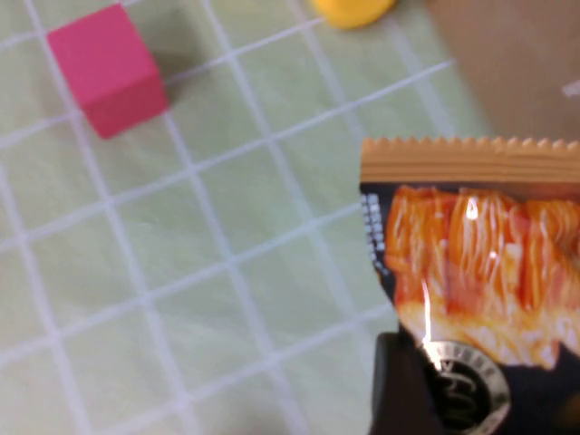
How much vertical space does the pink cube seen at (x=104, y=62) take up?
I'd say 36 millimeters.
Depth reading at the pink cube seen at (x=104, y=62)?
It's 235 millimeters away.
